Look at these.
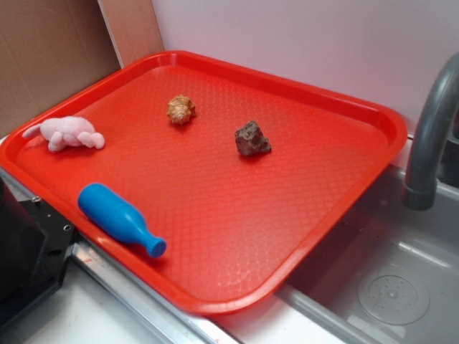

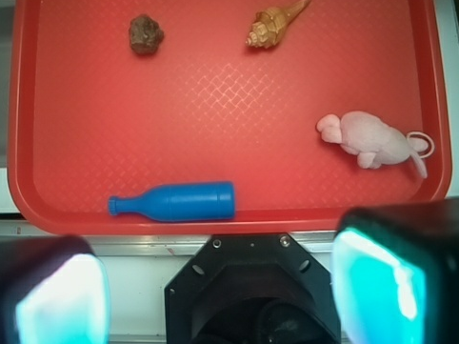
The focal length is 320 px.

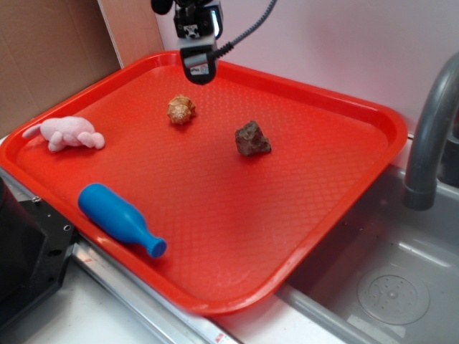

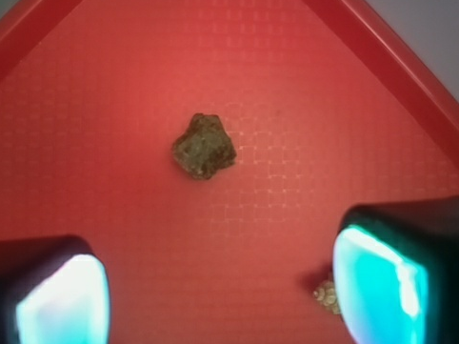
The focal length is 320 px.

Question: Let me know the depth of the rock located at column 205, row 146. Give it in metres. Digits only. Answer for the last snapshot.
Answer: 0.162

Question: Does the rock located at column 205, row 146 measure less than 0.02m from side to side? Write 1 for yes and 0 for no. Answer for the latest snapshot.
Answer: 0

